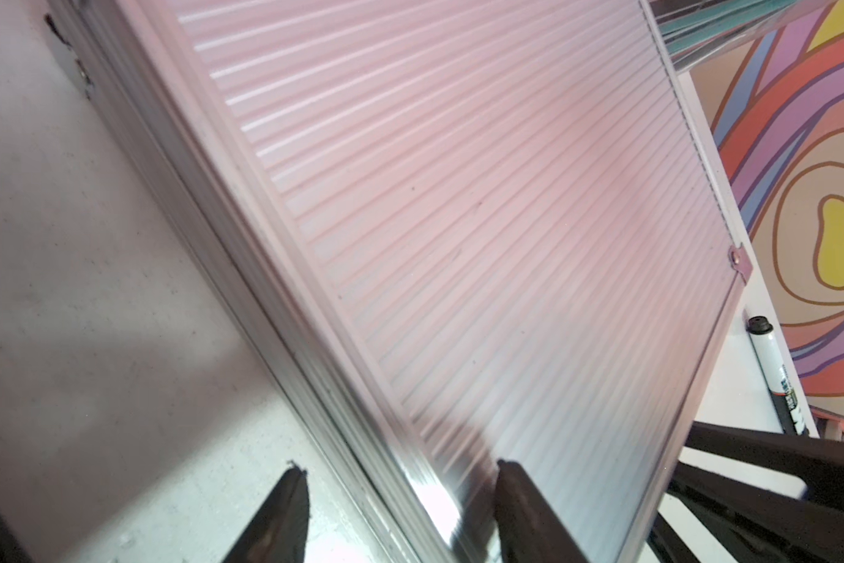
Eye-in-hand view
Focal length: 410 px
How far is the marker at <775, 374> beyond where the jaws currently end, along the gripper axis?
21 centimeters
With respect to the gripper, is the marker at <775, 374> located on the left or on the right?
Right
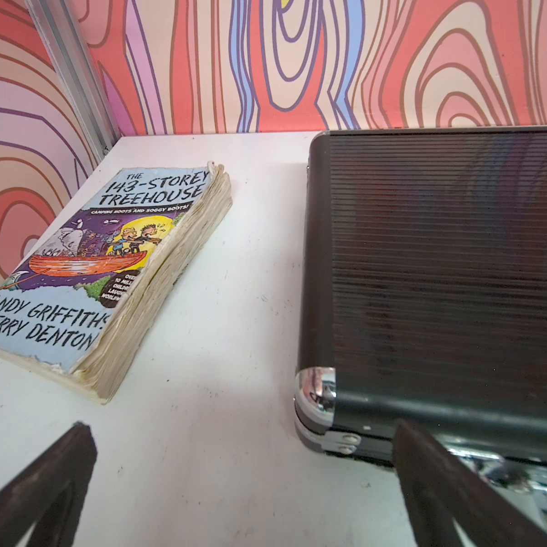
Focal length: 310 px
How far is the larger black case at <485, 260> beyond where the jaws currently end, along the gripper axis?
7 centimeters
With respect to the gripper, is the larger black case located on the left or on the right?
Right
